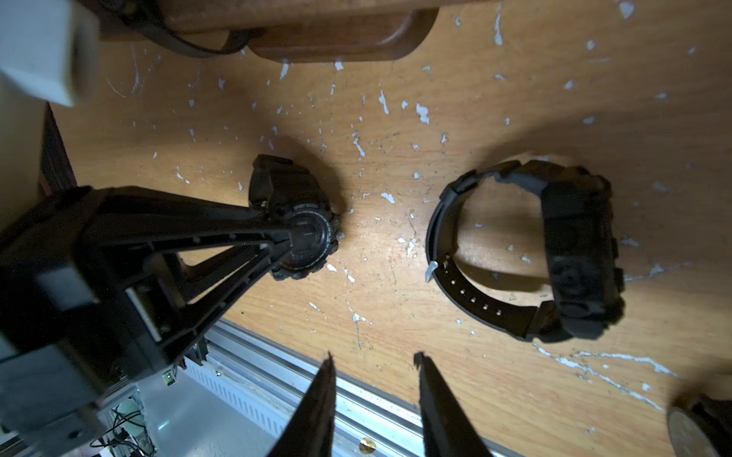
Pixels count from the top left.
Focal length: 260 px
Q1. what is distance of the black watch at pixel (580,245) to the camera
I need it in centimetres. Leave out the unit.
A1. 7.9

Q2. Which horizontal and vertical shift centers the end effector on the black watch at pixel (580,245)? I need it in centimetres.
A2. 6.4 right, then 4.8 up

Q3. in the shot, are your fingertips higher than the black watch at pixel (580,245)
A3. no

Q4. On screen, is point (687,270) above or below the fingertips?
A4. above

